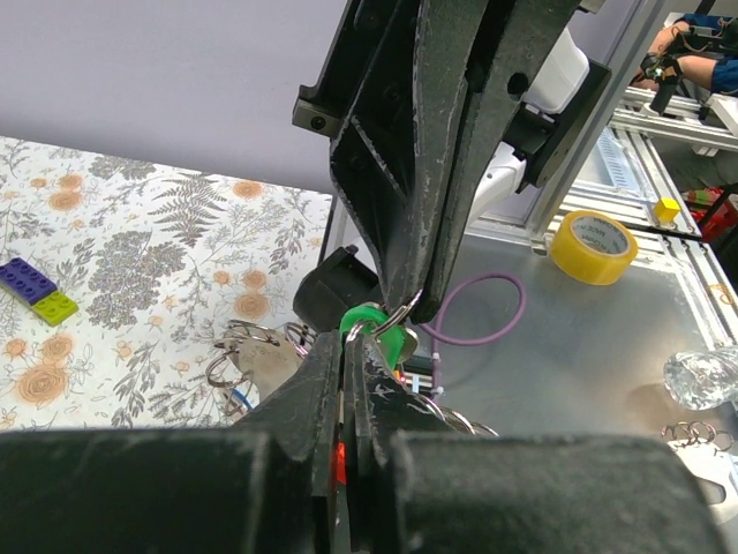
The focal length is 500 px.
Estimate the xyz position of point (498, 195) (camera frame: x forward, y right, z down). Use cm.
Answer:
(48.9, 12.7, -8.0)

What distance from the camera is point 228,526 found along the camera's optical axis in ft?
0.099

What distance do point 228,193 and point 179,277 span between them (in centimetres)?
17.0

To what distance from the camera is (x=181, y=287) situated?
570mm

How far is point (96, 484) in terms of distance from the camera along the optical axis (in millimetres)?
31

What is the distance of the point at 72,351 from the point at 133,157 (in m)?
0.362

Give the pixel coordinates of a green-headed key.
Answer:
(379,330)

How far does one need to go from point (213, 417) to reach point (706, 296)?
681 mm

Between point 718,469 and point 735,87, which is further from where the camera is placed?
point 735,87

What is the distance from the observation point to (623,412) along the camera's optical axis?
0.553 metres

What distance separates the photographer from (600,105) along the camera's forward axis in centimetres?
60.2

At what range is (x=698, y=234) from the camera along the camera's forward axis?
808 millimetres

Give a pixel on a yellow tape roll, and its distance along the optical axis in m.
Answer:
(595, 245), 0.713 m

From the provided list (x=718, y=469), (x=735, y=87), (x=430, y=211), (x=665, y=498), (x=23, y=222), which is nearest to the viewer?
(x=665, y=498)

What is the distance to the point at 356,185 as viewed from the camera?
0.187 metres

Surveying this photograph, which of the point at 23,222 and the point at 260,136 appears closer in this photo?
the point at 23,222

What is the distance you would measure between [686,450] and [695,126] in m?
0.784

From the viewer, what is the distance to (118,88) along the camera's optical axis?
664 millimetres

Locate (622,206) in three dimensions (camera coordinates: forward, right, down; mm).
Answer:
(831, 420, -118)
